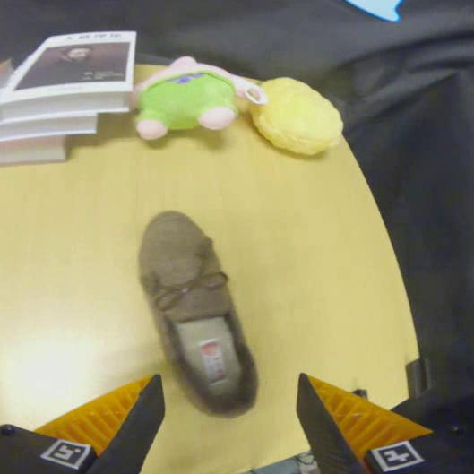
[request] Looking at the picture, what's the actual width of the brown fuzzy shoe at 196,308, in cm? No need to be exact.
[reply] About 7 centimetres.
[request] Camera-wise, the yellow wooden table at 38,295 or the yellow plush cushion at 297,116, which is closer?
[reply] The yellow wooden table.
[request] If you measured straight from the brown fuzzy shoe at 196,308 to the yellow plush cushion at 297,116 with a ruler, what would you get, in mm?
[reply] About 386 millimetres.
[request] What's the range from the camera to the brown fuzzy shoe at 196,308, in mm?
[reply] About 244 millimetres.
